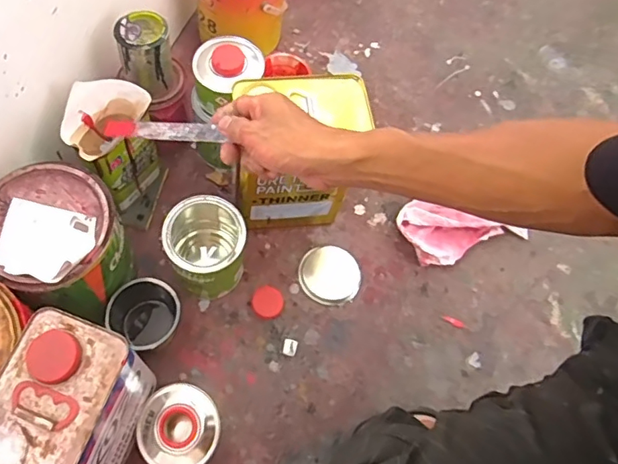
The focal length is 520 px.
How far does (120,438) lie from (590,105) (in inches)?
38.04

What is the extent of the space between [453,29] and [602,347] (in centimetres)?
76.1

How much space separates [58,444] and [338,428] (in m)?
0.388

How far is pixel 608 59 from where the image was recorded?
107.8 centimetres

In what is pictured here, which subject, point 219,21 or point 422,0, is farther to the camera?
point 422,0

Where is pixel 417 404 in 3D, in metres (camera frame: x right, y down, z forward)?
(0.142, 0.233, 0.760)

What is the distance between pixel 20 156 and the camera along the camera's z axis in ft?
2.085

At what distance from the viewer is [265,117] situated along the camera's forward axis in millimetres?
460

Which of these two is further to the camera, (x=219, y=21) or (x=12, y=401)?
(x=219, y=21)

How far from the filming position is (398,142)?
43.4cm

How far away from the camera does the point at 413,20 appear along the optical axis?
3.404 feet

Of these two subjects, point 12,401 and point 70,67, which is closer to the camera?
point 12,401

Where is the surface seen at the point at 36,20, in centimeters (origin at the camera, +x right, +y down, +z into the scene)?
(-32.1, -24.9, 55.6)

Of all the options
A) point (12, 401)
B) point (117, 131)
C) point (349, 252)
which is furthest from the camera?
point (349, 252)

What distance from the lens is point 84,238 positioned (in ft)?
1.942

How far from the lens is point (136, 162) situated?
28.53 inches

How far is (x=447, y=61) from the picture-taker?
3.322ft

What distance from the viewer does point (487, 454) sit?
0.339 meters

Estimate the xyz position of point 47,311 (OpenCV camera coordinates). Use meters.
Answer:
(-0.260, 0.078, 0.494)

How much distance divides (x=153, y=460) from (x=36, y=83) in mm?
488

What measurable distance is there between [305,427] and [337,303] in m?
0.182

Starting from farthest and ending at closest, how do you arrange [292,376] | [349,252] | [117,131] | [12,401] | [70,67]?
1. [349,252]
2. [292,376]
3. [70,67]
4. [117,131]
5. [12,401]

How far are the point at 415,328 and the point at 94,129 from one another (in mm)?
547
